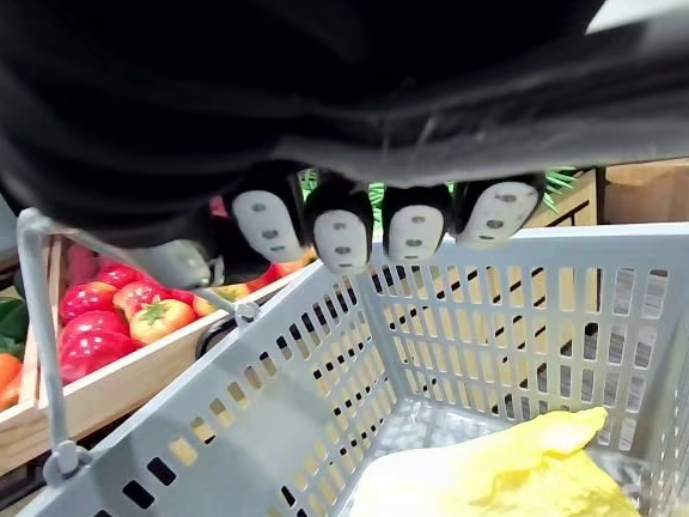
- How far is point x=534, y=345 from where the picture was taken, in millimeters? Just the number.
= 271
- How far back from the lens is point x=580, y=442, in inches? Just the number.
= 9.9
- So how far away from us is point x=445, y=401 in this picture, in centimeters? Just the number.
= 35.1
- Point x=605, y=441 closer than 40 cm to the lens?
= yes
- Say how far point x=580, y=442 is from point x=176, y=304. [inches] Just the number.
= 16.6
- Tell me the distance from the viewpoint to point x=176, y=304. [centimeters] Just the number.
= 43.7
